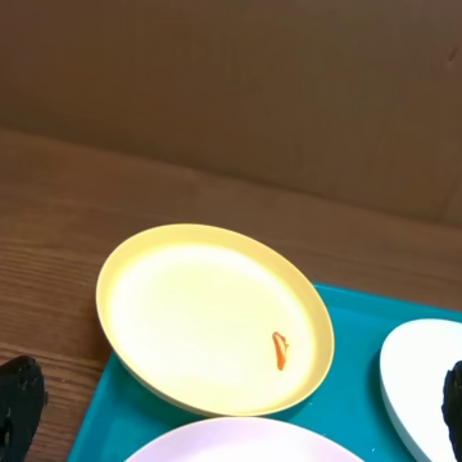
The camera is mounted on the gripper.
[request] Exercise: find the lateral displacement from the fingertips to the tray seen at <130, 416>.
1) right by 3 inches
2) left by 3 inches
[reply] 2
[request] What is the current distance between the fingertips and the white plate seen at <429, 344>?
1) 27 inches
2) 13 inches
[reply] 2
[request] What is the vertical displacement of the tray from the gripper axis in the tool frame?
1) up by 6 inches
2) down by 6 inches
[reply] 2
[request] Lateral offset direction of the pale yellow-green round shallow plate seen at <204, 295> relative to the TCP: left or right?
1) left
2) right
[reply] 1
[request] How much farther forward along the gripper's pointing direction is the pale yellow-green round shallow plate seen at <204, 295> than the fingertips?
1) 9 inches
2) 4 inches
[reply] 1
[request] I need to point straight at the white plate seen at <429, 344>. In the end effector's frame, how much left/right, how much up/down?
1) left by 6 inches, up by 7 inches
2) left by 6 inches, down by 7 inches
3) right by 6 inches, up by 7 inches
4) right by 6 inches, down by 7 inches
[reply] 4
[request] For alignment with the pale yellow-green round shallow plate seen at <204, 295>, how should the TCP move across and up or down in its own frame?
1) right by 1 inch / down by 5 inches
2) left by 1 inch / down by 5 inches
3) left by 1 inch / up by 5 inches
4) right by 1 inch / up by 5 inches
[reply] 2
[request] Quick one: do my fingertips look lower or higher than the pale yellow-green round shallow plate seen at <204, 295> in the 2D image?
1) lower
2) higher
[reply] 1
